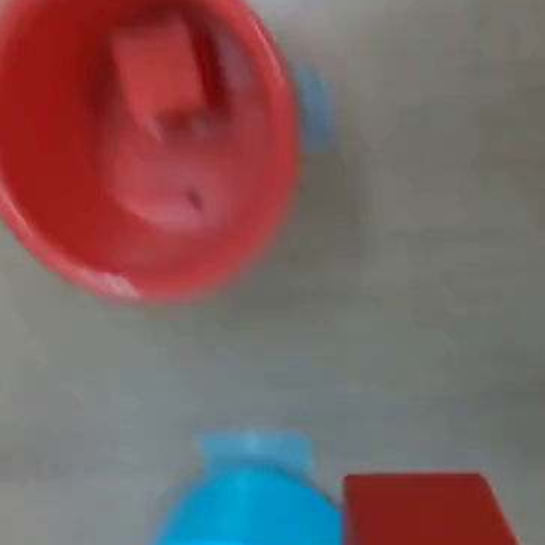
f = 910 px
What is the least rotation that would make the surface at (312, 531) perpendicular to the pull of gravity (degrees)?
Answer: ~83 degrees
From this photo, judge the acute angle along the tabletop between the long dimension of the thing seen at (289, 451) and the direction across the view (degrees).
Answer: ~1 degree
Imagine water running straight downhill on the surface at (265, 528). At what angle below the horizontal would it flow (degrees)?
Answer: ~81 degrees
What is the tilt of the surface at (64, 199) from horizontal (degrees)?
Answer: ~89 degrees
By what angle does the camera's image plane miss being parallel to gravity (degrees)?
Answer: ~73 degrees
